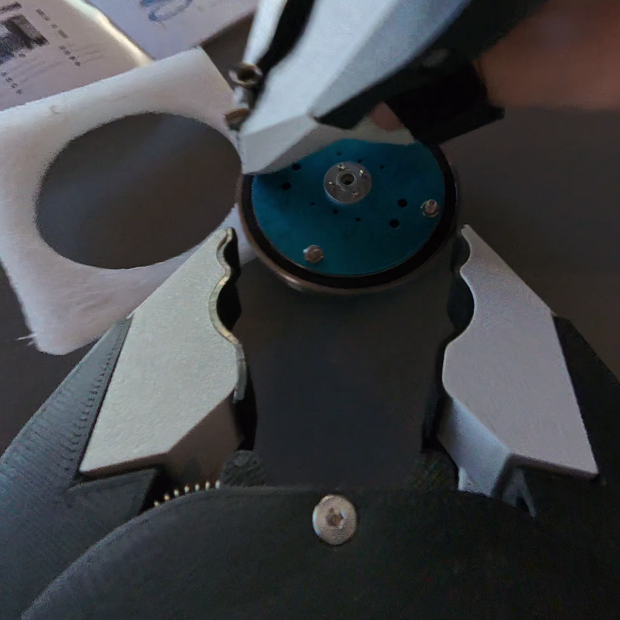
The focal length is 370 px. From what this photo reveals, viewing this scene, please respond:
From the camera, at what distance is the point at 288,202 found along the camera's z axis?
0.150 m

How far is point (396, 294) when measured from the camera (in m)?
0.162

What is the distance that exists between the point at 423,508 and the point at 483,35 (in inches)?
3.21

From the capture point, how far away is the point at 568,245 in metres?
0.159

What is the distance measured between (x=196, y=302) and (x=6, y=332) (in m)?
0.129

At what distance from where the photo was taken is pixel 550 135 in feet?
0.573

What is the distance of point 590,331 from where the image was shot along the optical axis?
149 mm

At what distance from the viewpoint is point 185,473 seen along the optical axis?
72 mm

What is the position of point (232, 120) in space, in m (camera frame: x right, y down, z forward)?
(-0.027, -0.068, 0.127)

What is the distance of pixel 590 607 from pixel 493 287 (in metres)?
0.065

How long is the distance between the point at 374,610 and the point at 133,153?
0.213 meters

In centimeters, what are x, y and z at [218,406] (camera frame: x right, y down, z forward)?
(-1.6, 1.7, 7.4)

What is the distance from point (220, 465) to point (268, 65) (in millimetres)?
120

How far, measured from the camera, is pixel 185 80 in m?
0.182

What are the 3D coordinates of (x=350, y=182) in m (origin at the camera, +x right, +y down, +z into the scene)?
(0.017, -0.053, 0.147)

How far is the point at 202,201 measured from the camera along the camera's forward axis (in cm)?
18.3

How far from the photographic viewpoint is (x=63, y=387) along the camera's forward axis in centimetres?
8.1

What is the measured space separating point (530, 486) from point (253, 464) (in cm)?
4.3
